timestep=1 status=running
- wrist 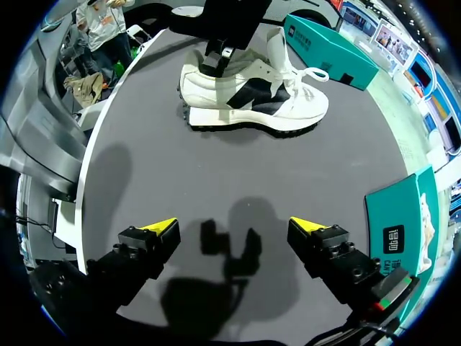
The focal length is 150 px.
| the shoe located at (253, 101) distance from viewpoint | 21.9 cm |
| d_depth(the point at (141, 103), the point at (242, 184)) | 6.4 cm |
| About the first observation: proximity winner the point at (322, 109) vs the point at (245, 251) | The point at (245, 251) |
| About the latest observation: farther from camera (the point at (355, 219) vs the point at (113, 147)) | The point at (113, 147) |
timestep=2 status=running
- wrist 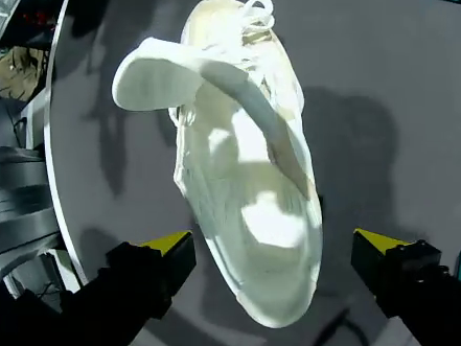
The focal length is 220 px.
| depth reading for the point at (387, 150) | 19.4 cm |
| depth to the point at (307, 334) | 23.4 cm |
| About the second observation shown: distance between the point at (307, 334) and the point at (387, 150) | 26.5 cm |
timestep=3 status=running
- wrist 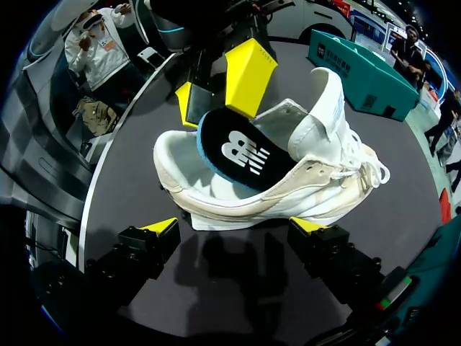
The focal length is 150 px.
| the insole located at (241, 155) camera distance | 11.2 cm |
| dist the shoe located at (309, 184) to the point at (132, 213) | 24.5 cm |
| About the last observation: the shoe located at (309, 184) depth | 10.2 cm |
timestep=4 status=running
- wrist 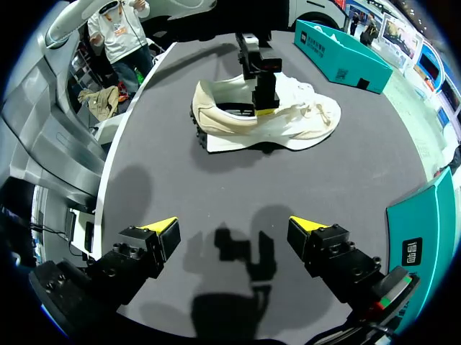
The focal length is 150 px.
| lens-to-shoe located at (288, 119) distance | 22.1 cm |
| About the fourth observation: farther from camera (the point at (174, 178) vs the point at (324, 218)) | The point at (174, 178) |
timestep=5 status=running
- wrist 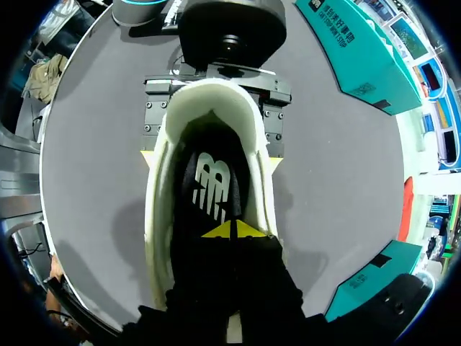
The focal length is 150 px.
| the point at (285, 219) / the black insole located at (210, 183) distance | 11.6 cm |
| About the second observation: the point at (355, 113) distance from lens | 19.8 cm |
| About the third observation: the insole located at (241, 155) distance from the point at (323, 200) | 9.2 cm |
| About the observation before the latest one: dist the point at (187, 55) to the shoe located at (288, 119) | 56.4 cm |
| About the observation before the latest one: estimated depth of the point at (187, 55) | 50.6 cm |
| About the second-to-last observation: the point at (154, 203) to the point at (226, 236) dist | 14.0 cm |
